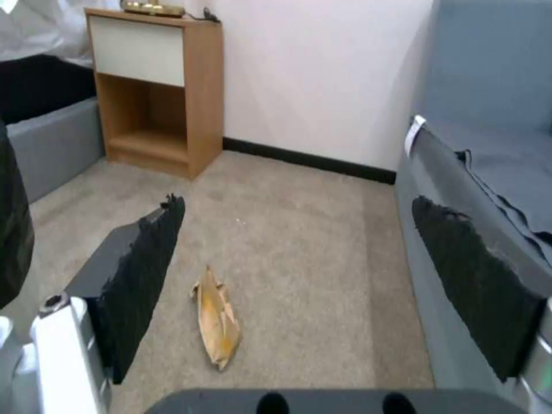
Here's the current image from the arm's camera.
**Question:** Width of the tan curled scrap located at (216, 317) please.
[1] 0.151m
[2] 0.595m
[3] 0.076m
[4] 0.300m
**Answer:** 3

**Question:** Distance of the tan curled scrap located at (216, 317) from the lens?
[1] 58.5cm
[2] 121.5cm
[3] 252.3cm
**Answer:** 1

